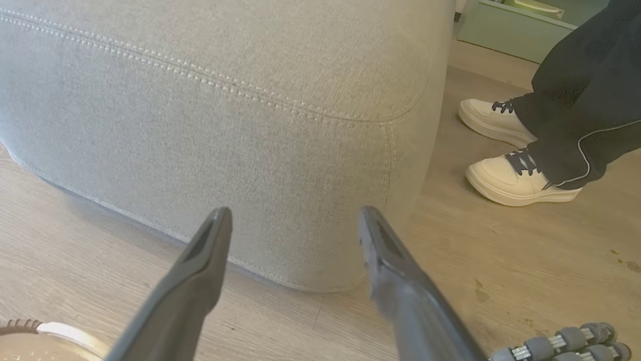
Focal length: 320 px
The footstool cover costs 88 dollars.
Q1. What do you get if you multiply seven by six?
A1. Seven multiplied by six is 42.

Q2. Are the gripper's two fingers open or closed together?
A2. Open, with a gap between them

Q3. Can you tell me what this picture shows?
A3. A gripper's two grey fingers point toward a light grey fabric-covered piece of furniture on a wood-look floor, with a person in dark trousers and white shoes standing to the right.

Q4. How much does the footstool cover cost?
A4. 88 dollars

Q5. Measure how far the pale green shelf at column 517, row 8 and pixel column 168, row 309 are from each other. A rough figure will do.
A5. 1630 millimeters

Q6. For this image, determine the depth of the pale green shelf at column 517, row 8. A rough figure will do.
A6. 1289 millimeters

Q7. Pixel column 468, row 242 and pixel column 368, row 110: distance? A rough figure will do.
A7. 485 millimeters

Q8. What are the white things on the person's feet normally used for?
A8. They are shoes, worn to protect and cushion the feet when walking.

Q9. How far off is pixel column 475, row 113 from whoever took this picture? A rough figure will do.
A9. 905 millimeters

